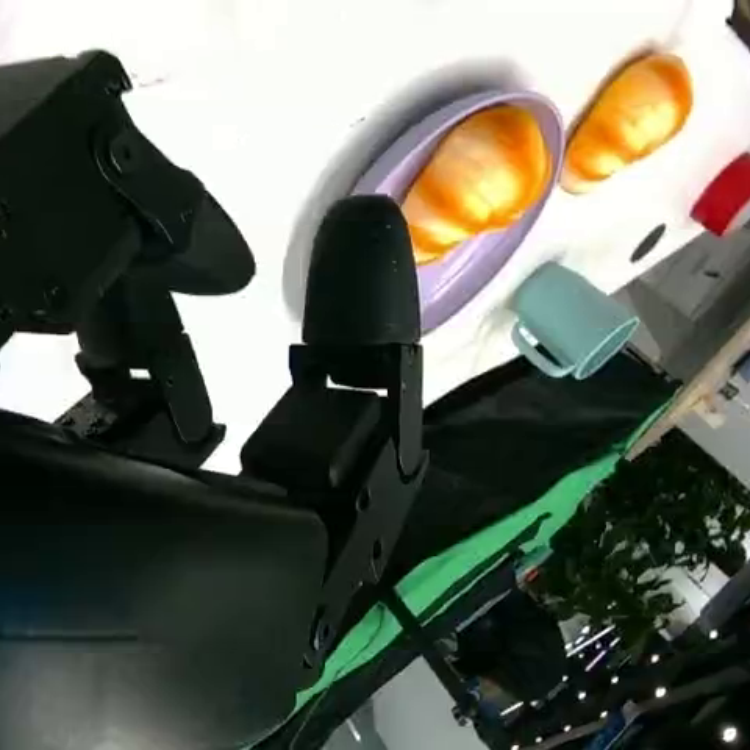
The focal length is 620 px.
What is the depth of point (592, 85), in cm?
40.5
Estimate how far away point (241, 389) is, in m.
0.41
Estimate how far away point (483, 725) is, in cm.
82.4
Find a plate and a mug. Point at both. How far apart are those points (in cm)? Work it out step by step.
Plate: pixel (450, 285), depth ≈ 45.9 cm
Mug: pixel (572, 319), depth ≈ 55.5 cm
Difference in the image plane ≈ 12.9 cm
Depth difference = 55.5 − 45.9 = 9.6 cm
Straight-line distance = √(difference in the image plane² + depth difference²) = √(12.9² + 9.6²) = 16.1 cm
